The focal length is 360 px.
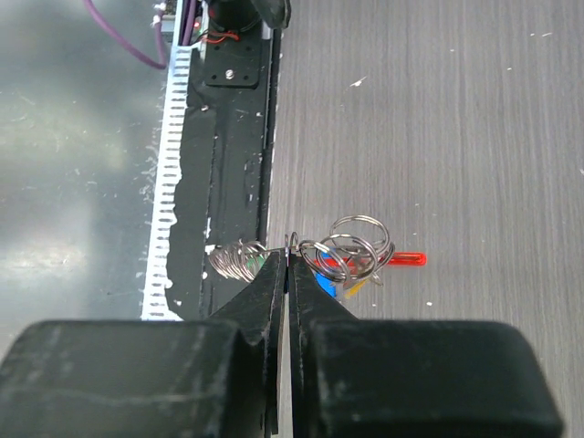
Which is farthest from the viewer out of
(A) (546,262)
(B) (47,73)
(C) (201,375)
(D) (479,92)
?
(B) (47,73)

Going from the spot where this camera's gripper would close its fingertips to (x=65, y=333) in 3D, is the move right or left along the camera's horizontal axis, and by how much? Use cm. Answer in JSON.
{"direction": "left", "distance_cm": 1.9}

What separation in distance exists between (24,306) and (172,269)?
0.604 ft

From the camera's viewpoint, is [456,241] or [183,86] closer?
[456,241]

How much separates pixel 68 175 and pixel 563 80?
62.1cm

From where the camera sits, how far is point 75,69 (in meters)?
0.46

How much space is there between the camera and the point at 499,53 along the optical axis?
1.449 feet

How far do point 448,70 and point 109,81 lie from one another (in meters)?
0.43

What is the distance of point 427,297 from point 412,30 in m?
0.33

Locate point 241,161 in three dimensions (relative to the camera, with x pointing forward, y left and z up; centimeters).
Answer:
(43.5, 6.3, 7.0)

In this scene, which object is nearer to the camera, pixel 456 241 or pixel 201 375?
pixel 201 375

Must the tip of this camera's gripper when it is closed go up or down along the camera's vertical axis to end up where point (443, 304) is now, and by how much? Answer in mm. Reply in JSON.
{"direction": "down", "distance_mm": 78}

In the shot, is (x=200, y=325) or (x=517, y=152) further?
(x=517, y=152)

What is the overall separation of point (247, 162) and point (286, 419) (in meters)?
0.30

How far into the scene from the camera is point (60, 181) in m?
0.44

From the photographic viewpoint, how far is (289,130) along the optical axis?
0.44 metres

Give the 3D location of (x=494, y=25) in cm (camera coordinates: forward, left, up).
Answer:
(44.8, -25.4, 24.5)

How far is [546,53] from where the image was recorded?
439mm

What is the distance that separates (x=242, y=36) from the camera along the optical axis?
450 mm

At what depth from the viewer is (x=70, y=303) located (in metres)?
0.42

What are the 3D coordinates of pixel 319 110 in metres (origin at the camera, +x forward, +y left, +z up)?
(0.441, -0.033, 0.133)

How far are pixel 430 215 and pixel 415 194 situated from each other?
30 millimetres

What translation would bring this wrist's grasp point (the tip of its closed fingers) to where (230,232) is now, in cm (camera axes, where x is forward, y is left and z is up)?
(27.3, 7.1, 0.2)

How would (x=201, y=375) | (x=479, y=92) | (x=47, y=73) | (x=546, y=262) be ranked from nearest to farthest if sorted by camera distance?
1. (x=201, y=375)
2. (x=546, y=262)
3. (x=479, y=92)
4. (x=47, y=73)

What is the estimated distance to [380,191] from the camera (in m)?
0.42

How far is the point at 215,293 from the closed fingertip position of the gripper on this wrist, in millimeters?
286

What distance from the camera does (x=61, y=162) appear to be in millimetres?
444
